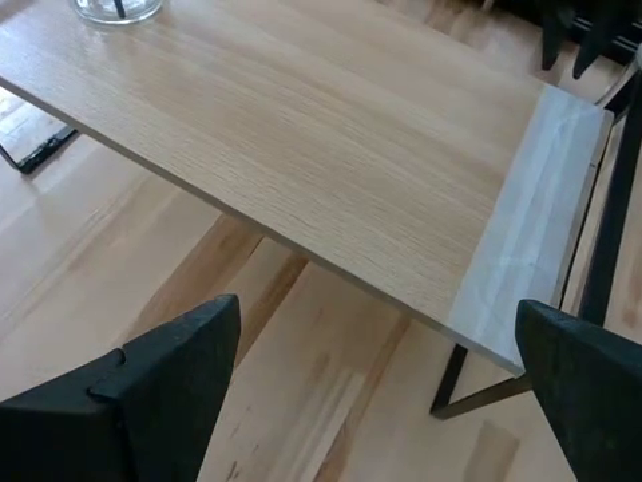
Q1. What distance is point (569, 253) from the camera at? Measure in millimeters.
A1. ~223 mm

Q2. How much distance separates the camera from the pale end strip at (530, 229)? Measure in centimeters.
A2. ~22.8 cm

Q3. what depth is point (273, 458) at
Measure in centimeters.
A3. ~29.6 cm

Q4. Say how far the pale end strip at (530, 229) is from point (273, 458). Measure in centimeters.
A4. ~22.4 cm

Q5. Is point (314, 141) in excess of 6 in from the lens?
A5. yes

